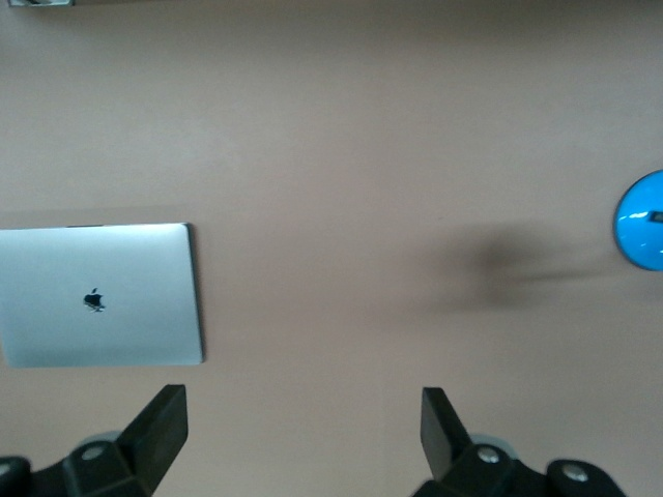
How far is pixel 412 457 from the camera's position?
0.616m

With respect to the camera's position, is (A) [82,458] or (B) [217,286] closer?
(A) [82,458]

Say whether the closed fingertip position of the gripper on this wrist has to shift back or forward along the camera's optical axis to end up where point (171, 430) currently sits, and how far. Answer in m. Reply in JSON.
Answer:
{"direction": "back", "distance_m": 0.027}

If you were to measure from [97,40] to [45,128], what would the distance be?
0.142 m

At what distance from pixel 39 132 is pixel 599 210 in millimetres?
785

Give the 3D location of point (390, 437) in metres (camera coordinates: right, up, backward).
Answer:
(0.086, -0.287, -0.612)

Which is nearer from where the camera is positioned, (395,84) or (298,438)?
(395,84)

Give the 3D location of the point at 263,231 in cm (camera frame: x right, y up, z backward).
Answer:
(-9.9, 2.6, -56.6)

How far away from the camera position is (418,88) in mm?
531

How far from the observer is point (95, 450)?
4.06 inches

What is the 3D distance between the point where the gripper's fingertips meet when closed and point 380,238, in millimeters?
414

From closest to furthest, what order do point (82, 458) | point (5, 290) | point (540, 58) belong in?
point (82, 458) < point (540, 58) < point (5, 290)

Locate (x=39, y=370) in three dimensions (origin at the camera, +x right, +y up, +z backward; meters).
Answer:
(-0.451, -0.184, -0.608)

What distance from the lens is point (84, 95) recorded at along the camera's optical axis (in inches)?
21.41

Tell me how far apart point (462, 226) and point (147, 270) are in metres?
0.450

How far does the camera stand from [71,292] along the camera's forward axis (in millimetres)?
579

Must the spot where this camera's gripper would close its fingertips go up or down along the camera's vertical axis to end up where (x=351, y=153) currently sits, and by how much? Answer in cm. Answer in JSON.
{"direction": "up", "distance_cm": 19.1}

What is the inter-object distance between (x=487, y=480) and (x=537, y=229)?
20.92 inches

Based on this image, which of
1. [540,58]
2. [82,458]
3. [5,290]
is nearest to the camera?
[82,458]

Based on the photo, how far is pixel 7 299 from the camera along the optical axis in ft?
1.919

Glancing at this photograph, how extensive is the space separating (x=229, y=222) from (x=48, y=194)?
0.864 ft

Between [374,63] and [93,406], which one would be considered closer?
[374,63]

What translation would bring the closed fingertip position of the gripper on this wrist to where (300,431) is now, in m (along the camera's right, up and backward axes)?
(-0.040, -0.219, -0.450)

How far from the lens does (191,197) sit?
0.561m

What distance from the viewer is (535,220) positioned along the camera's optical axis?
21.84 inches

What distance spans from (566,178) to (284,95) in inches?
15.74

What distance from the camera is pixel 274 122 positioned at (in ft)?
1.780
